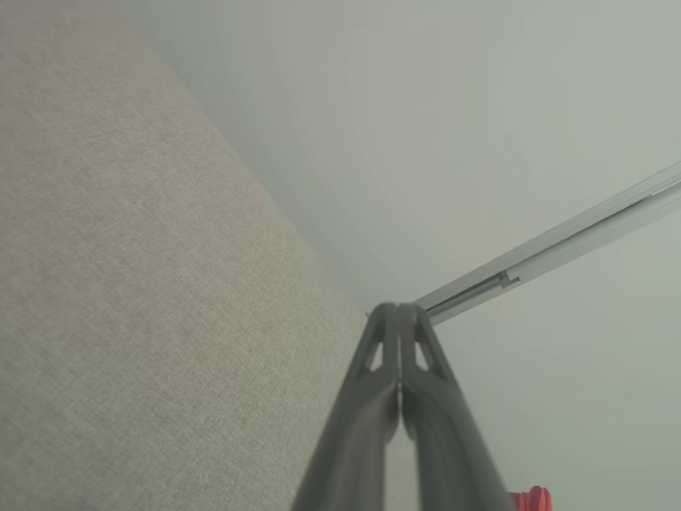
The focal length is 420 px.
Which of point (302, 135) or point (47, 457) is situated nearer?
point (47, 457)

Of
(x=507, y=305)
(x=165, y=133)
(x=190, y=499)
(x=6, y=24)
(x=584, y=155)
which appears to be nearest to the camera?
(x=190, y=499)

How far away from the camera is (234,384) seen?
23.8 centimetres

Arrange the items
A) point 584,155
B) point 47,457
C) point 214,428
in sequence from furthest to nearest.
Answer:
point 584,155
point 214,428
point 47,457

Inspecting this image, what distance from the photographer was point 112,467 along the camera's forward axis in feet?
0.552

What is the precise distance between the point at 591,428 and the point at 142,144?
935mm

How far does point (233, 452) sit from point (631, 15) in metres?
0.702

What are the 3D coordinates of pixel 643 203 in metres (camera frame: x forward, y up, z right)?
(0.630, 0.089, 0.502)

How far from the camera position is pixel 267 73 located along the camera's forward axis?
63.9 centimetres

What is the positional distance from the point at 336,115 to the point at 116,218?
464 mm

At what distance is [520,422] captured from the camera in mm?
817

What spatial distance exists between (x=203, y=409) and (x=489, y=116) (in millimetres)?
568

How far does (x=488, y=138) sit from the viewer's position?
0.623 m

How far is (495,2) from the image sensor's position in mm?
557

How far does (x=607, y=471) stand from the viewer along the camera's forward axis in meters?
0.829

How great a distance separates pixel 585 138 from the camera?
23.65 inches

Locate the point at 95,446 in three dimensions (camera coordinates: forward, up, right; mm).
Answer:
(168, -73, -93)

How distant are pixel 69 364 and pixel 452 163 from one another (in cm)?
57.6

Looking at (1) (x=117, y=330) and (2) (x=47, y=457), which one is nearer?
(2) (x=47, y=457)

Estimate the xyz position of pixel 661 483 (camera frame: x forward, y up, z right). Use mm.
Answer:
(818, -527, 739)

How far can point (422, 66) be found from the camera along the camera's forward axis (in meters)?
0.601

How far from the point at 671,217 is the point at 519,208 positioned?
0.258 meters

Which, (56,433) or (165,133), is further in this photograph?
(165,133)
